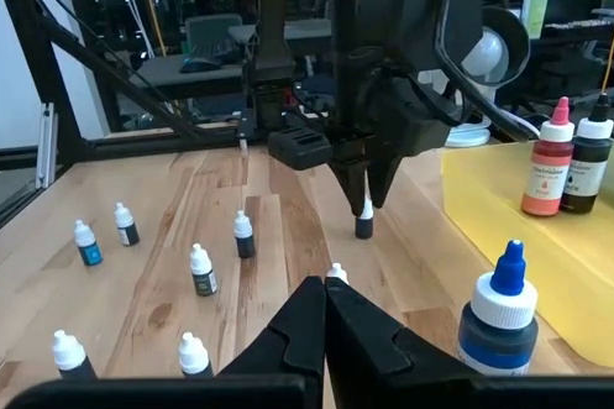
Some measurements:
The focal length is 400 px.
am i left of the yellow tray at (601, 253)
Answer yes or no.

Yes

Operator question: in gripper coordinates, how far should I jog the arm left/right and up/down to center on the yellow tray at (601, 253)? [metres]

Right by 0.275 metres / down by 0.095 metres

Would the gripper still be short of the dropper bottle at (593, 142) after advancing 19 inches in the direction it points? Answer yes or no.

No

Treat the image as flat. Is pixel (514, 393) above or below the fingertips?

Below

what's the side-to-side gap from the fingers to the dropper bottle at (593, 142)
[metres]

Right by 0.287 metres

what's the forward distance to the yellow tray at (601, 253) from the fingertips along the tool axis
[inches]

About 9.1 inches

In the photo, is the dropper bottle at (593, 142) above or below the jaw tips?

Above

